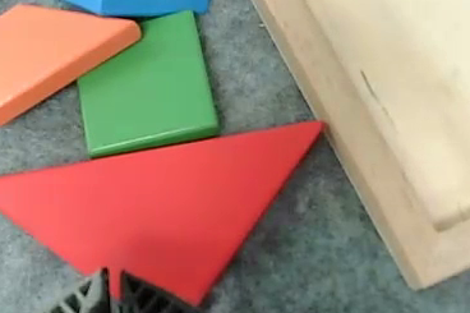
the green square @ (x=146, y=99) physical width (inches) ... 1.4
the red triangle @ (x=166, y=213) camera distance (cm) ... 15.0
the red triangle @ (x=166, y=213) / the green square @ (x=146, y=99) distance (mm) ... 34
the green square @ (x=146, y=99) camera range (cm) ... 16.0
